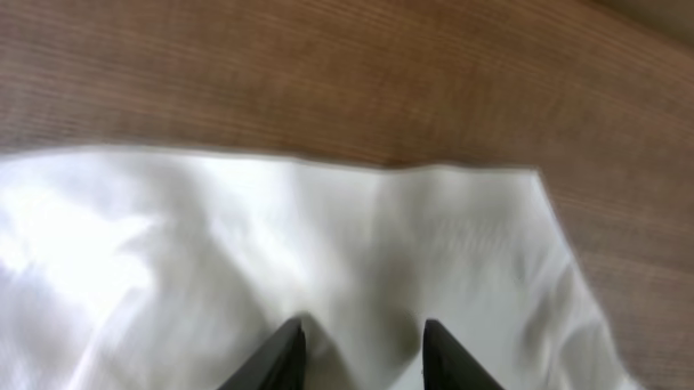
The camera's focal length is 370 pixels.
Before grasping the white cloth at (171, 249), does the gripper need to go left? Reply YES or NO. YES
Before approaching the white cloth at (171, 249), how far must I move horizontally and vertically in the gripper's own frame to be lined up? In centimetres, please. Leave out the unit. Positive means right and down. [-4.7, -2.3]
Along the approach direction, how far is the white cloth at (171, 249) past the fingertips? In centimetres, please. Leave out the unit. 0.6
